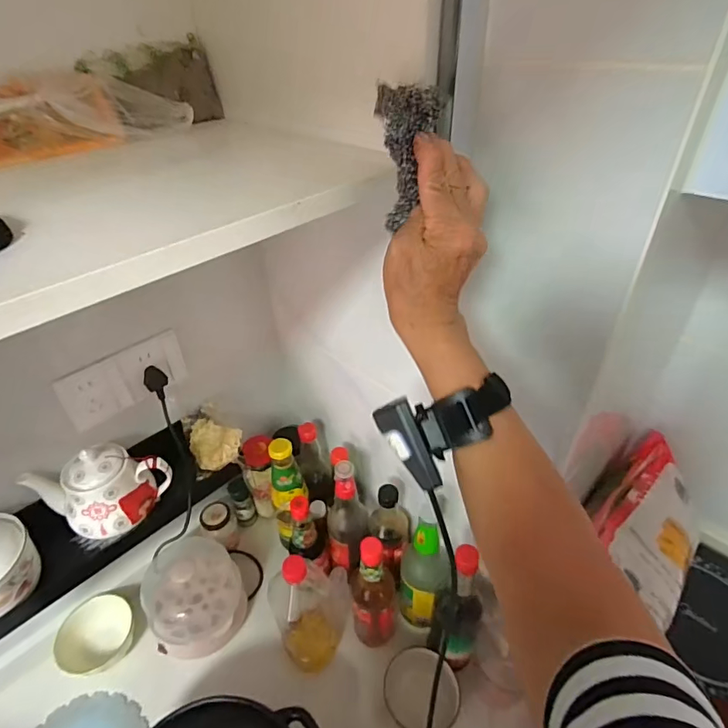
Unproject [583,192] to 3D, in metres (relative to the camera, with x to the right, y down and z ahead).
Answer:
(0.176, -0.138, 0.372)

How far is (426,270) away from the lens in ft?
1.001

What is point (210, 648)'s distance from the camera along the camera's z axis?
2.444ft

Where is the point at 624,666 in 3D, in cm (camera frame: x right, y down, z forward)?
(12.2, 14.2, 22.3)

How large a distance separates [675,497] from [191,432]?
30.07 inches

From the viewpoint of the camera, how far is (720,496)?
37.12 inches

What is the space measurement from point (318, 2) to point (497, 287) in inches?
14.78

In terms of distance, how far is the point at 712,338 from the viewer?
1041 mm

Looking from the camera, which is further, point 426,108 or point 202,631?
point 202,631

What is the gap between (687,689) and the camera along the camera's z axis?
0.720ft

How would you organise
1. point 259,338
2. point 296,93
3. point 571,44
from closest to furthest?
point 571,44, point 296,93, point 259,338

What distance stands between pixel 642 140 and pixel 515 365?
0.214 metres

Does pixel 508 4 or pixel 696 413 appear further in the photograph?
pixel 696 413

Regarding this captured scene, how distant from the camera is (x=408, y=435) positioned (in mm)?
340

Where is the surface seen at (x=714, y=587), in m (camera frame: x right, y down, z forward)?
(0.574, 0.367, 0.783)

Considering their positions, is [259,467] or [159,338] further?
[259,467]

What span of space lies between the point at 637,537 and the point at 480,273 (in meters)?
0.500

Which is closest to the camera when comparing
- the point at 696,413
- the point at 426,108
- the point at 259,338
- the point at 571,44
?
the point at 426,108

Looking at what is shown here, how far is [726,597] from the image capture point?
76.5cm

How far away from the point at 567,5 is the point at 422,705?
798 millimetres

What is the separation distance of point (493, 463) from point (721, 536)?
0.947 metres

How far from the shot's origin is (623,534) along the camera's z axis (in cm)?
68.2

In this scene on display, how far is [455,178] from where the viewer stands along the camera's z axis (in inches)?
12.55
